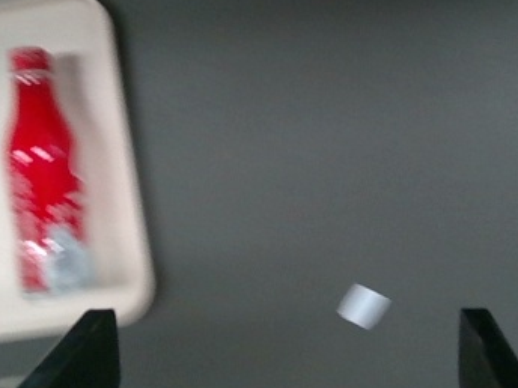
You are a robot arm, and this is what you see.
Query: Turned upside down by a half turn, would the image show the bottle seen at x=45, y=188 in its left half?
Result: No
Query: For someone behind the camera facing the same way, is the bottle seen at x=45, y=188 on their left-hand side?
Result: Yes
